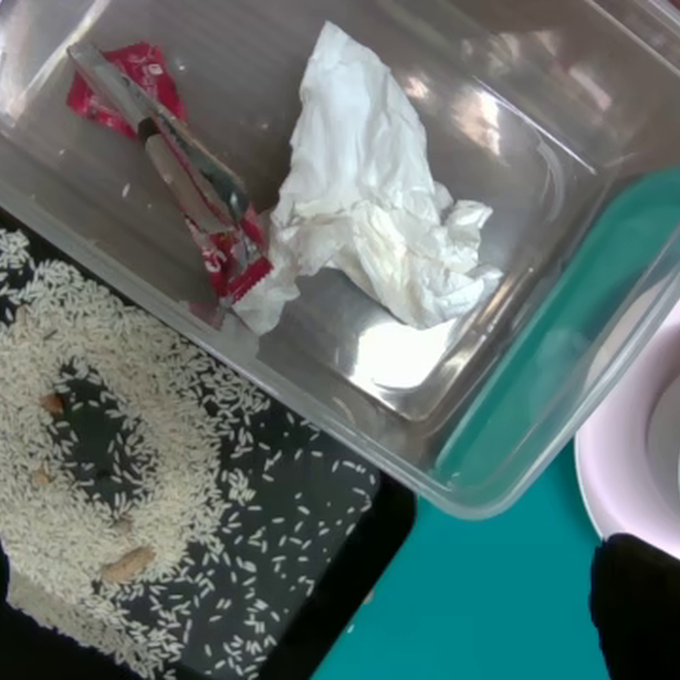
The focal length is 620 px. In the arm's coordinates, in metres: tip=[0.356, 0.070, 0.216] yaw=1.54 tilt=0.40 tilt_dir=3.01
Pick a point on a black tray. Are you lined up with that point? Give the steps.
Black tray: pixel (320, 569)
Spot straight below the gripper: (283, 384)
Offset right in the picture ≈ 0.020 m
Offset up in the picture ≈ -0.098 m
Picture right, in the arm's axes = (cos(yaw), sin(yaw)) = (cos(1.54), sin(1.54)) = (0.031, 1.000)
Picture up, in the arm's axes = (-sin(yaw), cos(yaw)) = (-1.000, 0.031)
Move = offset right * picture right + offset up * picture up = 0.020 * (0.031, 1.000) + (-0.098) * (-1.000, 0.031) = (0.099, 0.017) m
New position = tip + move = (0.356, 0.070) + (0.099, 0.017) = (0.455, 0.087) m
Distance to move = sqrt(0.099^2 + 0.017^2) = 0.100 m
Lined up (within 0.02 m)? 0.100 >= 0.02, so no
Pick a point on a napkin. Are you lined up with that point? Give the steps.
Napkin: pixel (376, 189)
Spot straight below the gripper: (283, 384)
Offset right in the picture ≈ 0.039 m
Offset up in the picture ≈ 0.089 m
Picture right, in the arm's axes = (cos(yaw), sin(yaw)) = (cos(1.54), sin(1.54)) = (0.031, 1.000)
Picture up, in the arm's axes = (-sin(yaw), cos(yaw)) = (-1.000, 0.031)
Move = offset right * picture right + offset up * picture up = 0.039 * (0.031, 1.000) + 0.089 * (-1.000, 0.031) = (-0.088, 0.042) m
New position = tip + move = (0.356, 0.070) + (-0.088, 0.042) = (0.268, 0.112) m
Distance to move = sqrt((-0.088)^2 + 0.042^2) = 0.098 m
Lined up (within 0.02 m)? 0.098 >= 0.02, so no
